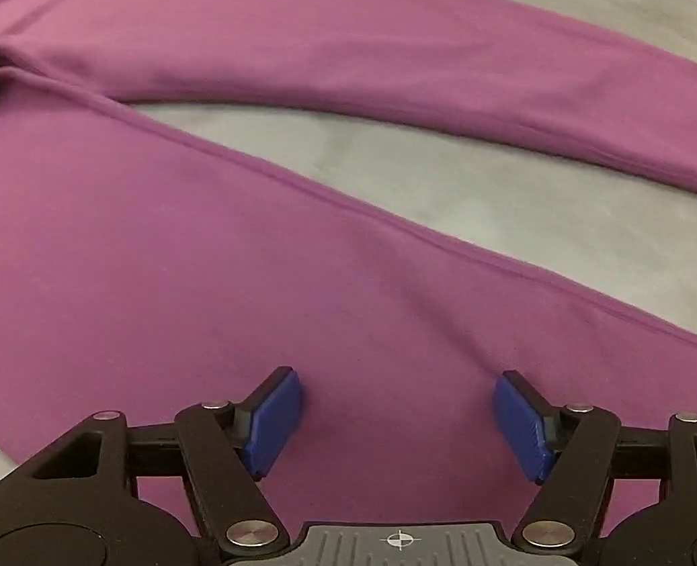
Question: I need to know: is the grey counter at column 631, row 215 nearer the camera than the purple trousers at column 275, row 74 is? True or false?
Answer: True

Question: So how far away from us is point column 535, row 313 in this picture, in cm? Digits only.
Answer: 18.7

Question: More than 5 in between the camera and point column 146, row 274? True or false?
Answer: True

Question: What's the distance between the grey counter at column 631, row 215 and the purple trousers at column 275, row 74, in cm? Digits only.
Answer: 20.8

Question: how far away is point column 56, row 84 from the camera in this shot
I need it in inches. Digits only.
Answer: 11.5

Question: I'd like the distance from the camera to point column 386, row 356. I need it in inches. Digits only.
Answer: 7.1

